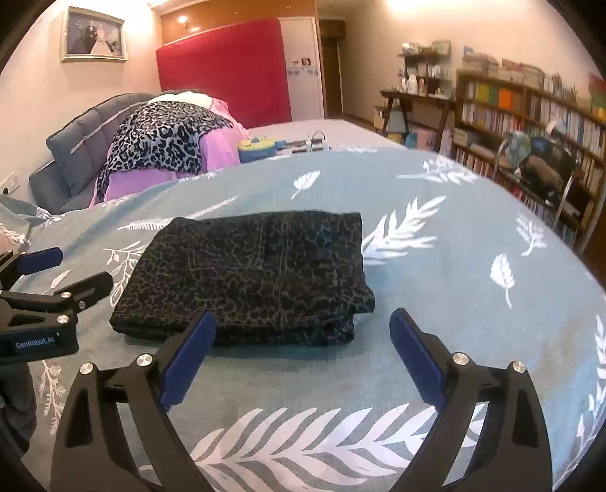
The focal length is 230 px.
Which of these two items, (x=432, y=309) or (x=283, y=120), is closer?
(x=432, y=309)

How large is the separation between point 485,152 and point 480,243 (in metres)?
1.968

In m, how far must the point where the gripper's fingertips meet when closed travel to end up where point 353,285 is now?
0.083

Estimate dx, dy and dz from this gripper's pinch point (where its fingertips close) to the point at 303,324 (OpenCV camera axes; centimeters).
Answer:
(0.2, 2.7, 5.4)

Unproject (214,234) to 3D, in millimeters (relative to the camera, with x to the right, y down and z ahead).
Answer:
(-112, -16, 289)

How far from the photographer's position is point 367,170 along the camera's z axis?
487 millimetres

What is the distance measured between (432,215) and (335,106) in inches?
233.62

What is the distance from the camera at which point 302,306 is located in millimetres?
188

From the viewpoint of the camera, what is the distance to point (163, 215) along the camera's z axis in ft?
1.488

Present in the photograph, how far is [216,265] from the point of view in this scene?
9.90 inches

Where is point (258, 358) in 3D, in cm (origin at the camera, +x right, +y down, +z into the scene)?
(-4.1, 10.9, 20.6)

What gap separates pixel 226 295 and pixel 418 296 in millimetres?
211

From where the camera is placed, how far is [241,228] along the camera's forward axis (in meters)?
0.290

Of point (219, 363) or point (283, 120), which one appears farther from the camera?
point (283, 120)

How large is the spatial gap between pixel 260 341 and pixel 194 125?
93.6cm

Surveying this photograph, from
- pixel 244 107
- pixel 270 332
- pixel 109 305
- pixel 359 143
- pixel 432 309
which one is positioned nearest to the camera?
pixel 270 332

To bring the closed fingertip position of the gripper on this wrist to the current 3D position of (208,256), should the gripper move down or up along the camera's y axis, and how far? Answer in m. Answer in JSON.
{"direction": "up", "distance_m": 0.025}

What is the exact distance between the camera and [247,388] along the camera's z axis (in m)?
0.180

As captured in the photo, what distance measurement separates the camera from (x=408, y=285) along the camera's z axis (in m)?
0.254

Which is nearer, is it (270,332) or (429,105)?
(270,332)

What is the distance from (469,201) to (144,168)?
1.095 m

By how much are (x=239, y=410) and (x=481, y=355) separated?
239 mm

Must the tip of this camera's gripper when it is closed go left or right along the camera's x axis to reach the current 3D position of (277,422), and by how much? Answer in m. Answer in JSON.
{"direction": "left", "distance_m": 0.020}

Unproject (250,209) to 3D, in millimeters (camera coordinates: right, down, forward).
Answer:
(-94, -71, 427)

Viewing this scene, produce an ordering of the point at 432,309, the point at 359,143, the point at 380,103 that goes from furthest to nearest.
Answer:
the point at 380,103
the point at 359,143
the point at 432,309

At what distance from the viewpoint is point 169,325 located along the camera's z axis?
7.93 inches

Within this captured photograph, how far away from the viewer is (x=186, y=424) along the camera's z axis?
14.7 cm
